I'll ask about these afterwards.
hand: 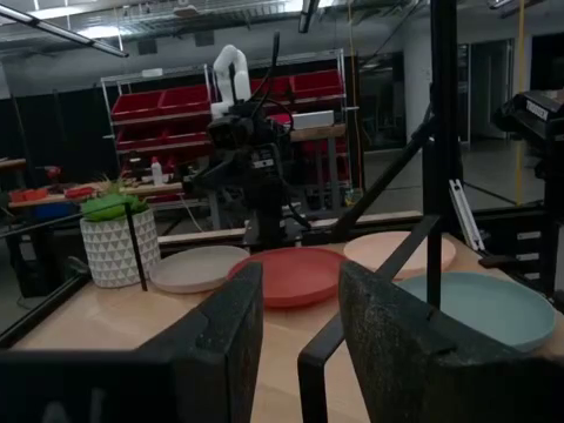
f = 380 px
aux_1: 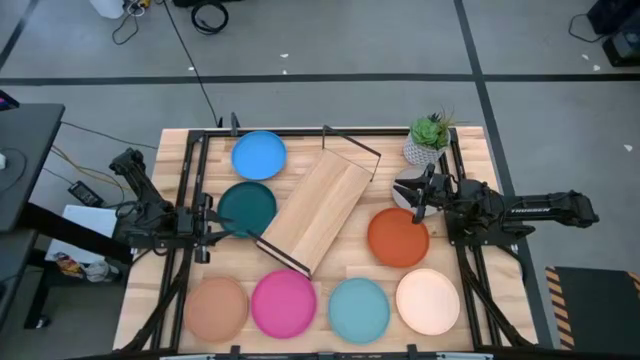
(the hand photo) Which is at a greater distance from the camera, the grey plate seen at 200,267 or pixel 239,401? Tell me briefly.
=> Looks like the grey plate seen at 200,267.
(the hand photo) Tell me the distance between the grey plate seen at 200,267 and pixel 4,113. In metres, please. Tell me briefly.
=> About 4.42 m apart.
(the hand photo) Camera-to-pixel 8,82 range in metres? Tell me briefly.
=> 4.46 m from the camera.
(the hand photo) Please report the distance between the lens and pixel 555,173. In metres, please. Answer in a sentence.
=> The depth is 0.77 m.
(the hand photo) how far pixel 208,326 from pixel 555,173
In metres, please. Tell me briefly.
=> roughly 0.91 m
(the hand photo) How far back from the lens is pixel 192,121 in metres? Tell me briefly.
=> Depth: 4.06 m.
